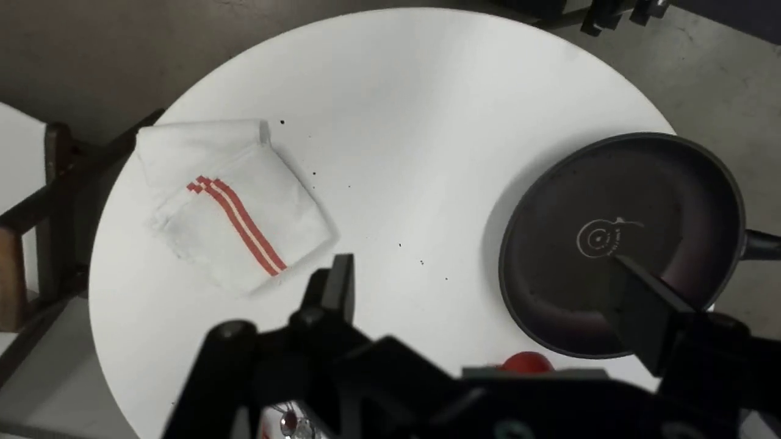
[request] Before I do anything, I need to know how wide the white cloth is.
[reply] approx. 18.0 cm
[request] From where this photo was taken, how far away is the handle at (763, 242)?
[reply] approx. 59.7 cm
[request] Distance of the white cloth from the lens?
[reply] approx. 55.4 cm
